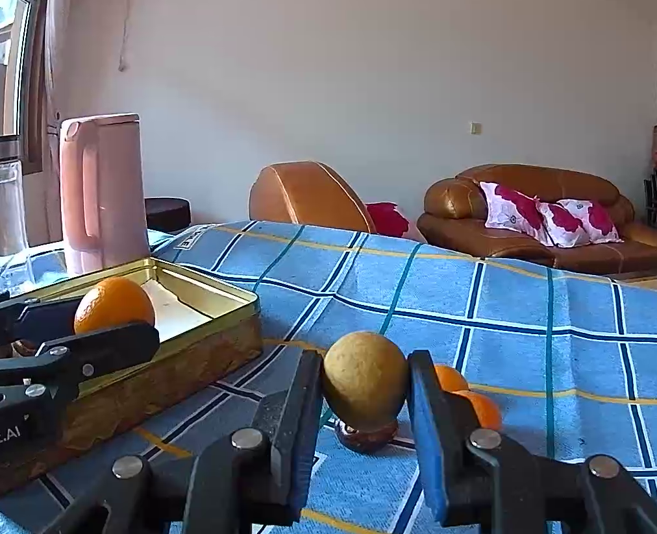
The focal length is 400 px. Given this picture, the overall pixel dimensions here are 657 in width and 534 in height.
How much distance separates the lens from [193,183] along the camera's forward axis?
2480mm

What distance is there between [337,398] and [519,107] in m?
3.29

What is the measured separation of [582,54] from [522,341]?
3702 mm

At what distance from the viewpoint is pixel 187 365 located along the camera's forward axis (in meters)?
0.28

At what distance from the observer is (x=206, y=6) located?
2100 mm

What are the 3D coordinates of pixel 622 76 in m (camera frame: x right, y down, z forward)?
(2.849, -1.881, 2.794)

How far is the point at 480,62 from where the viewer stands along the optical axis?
2562mm

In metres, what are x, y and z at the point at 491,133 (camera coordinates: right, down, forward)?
(1.239, -1.023, 2.755)

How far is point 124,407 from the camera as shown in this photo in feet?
0.77

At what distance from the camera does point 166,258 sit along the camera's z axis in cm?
53.5

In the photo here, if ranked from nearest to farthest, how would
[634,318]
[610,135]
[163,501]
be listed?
[163,501]
[634,318]
[610,135]

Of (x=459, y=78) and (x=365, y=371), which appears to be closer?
(x=365, y=371)

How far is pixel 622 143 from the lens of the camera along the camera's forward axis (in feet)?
9.87

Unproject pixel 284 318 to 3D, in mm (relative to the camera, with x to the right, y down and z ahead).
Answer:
(-44, 51, 393)

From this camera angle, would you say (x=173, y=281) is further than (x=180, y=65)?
No

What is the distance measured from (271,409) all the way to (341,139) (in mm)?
2642

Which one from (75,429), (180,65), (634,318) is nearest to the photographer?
(75,429)

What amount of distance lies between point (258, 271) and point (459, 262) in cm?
22.9

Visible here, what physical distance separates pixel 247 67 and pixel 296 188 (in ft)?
4.46

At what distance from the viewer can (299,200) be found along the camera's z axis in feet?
4.64

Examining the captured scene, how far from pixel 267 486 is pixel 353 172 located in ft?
8.83

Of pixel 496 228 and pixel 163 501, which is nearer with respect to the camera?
pixel 163 501

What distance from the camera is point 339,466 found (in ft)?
0.72
